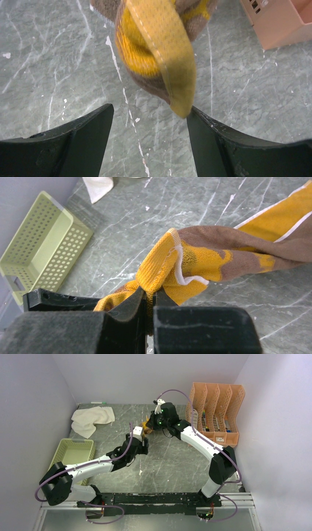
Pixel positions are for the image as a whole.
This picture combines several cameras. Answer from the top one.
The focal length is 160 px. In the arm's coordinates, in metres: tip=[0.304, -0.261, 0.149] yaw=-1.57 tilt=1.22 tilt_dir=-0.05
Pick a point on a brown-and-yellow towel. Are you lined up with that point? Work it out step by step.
Brown-and-yellow towel: pixel (158, 51)
Spot straight below the gripper: (149, 108)
Gap right in the picture ≈ -0.005 m, after correcting for the viewing angle (in raw pixels, the point is right of the landing spot)
Gap up in the picture ≈ 0.006 m
Picture right, in the arm's axes = (cos(yaw), sin(yaw)) = (cos(-1.57), sin(-1.57)) = (0.001, -1.000)
Picture up, in the arm's axes = (-sin(yaw), cos(yaw)) = (1.000, 0.001)
Move = gap right × picture right + gap up × picture up = -0.005 × (0.001, -1.000) + 0.006 × (1.000, 0.001) = (0.006, 0.005) m
Target = tip + move = (0.304, -0.261) + (0.006, 0.005) = (0.310, -0.256) m
Length of the move = √(0.006² + 0.005²) = 0.008 m
Lined up (within 0.02 m)? 0.008 < 0.02, so yes
